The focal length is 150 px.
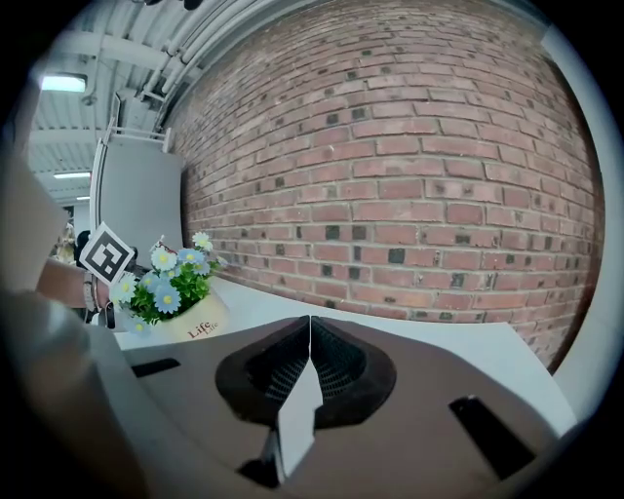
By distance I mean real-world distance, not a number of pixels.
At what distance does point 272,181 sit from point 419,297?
58.7cm

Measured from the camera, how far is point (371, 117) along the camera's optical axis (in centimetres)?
31.5

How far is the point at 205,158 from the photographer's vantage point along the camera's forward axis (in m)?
0.664

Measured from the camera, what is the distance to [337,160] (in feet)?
1.250

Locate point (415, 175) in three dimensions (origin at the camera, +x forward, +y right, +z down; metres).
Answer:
(0.303, 0.260, -0.180)

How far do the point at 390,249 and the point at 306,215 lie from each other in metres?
0.262

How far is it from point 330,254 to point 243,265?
40.8 cm

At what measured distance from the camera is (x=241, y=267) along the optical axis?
2.065ft

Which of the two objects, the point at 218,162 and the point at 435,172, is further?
the point at 218,162

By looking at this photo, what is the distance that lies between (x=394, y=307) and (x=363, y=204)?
303 mm

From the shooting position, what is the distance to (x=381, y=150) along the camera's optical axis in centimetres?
32.6

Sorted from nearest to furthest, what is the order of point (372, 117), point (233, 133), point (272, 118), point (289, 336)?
point (289, 336) → point (372, 117) → point (272, 118) → point (233, 133)

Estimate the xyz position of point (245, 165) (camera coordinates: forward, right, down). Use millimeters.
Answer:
(531, -273, -340)

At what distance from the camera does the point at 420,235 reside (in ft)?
1.055

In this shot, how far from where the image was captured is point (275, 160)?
1.531ft

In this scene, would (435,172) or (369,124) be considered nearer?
(435,172)

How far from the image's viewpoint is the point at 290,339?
80 mm
